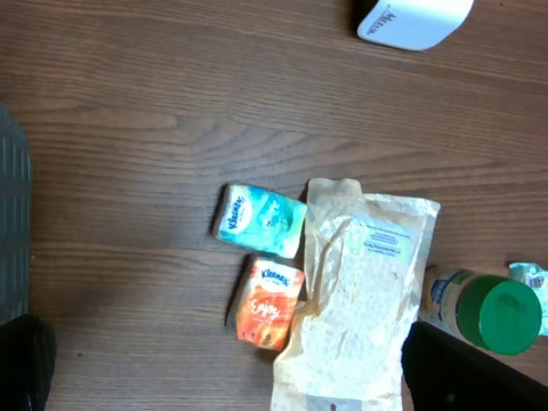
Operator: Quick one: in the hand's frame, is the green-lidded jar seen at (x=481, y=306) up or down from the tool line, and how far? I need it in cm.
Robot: 14.1 cm down.
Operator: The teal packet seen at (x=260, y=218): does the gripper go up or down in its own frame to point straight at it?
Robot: Down.
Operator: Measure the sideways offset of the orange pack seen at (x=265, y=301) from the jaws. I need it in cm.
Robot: 3.5 cm right.
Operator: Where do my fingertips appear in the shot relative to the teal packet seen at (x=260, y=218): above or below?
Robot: Below.
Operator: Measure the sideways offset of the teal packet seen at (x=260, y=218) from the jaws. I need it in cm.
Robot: 3.1 cm right.
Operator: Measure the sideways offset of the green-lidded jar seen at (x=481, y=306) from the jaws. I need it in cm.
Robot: 21.7 cm right.
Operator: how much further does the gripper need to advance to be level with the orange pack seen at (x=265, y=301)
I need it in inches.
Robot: Approximately 7.5 in.
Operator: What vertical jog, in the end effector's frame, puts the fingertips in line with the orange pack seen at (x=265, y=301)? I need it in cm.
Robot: 15.0 cm down.
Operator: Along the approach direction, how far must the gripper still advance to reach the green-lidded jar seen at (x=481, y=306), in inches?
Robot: Approximately 6.8 in.
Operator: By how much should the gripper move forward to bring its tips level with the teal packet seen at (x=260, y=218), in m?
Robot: Approximately 0.219 m.
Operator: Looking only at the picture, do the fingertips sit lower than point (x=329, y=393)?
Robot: No.
